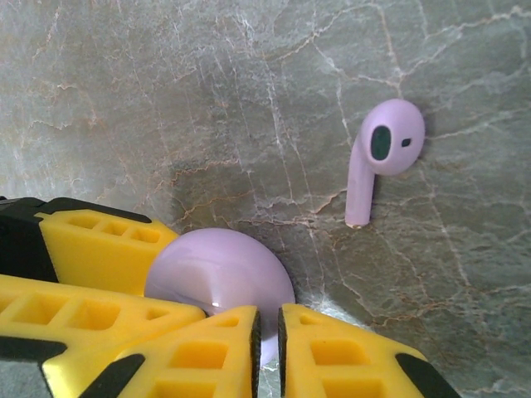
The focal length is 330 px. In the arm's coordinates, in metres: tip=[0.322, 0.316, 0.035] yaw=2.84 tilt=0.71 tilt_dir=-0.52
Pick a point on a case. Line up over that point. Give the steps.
Case: at (217, 269)
Spot straight below the gripper: (275, 313)
Error right in the image ≈ -0.015 m
Error up in the image ≈ 0.012 m
Image right, in the arm's axes = (cos(yaw), sin(yaw)) = (cos(2.84), sin(2.84)) = (-0.955, 0.297)
Image up, in the arm's axes = (-sin(yaw), cos(yaw)) = (-0.297, -0.955)
Move = error right × image right + error up × image up = -0.015 × (-0.955, 0.297) + 0.012 × (-0.297, -0.955) = (0.011, -0.016) m
New position = tip + move = (0.322, 0.316) + (0.011, -0.016) = (0.333, 0.300) m
Distance to move = √(0.011² + (-0.016)²) = 0.019 m
Lined up already (within 0.02 m)? 0.019 < 0.02, so yes
